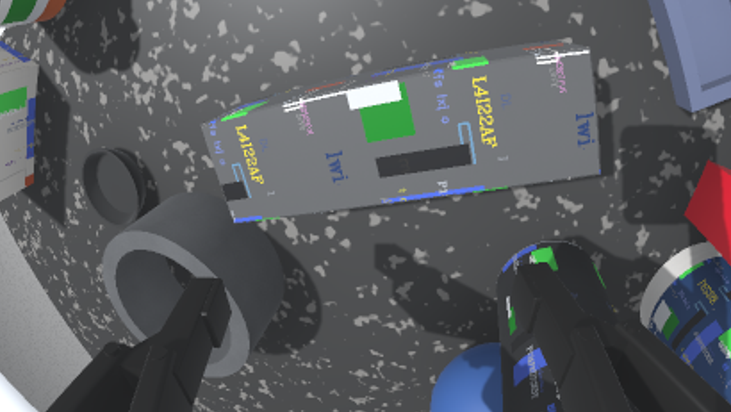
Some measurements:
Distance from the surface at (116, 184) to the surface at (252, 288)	11.8 cm
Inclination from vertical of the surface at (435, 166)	90 degrees
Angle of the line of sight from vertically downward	28 degrees
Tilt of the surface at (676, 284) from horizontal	89 degrees
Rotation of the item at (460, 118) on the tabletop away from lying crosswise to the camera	14 degrees
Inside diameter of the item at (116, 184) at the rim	4.8 cm
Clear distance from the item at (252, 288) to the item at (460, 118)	3.3 cm
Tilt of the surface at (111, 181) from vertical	90 degrees
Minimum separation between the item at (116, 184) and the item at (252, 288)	0.5 cm
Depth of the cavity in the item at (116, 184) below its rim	1.0 cm
